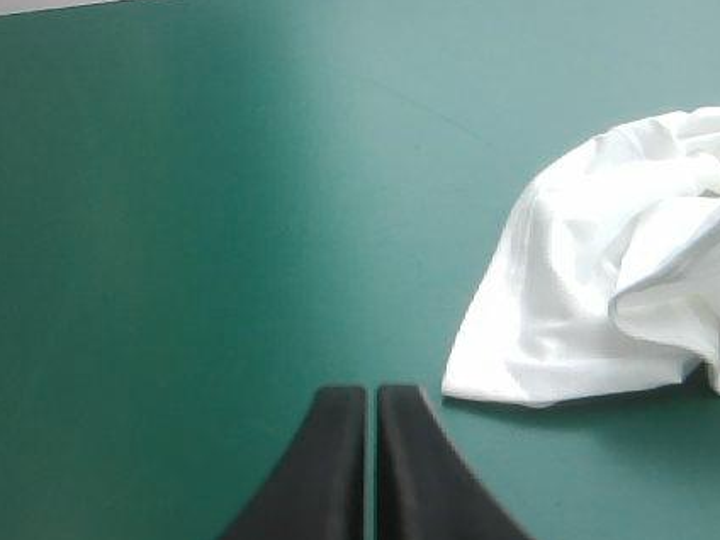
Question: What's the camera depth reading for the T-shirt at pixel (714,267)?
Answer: 324 mm

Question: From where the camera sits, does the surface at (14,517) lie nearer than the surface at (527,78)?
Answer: yep

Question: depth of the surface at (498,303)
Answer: 380 mm

